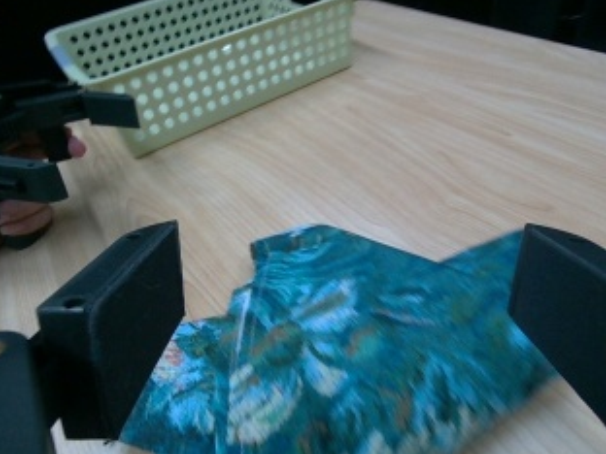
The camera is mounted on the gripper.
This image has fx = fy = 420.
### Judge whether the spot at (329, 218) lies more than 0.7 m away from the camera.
No.

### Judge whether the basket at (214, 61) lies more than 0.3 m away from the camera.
Yes.

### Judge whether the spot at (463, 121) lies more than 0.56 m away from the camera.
No.

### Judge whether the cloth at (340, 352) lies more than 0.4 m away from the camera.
No.

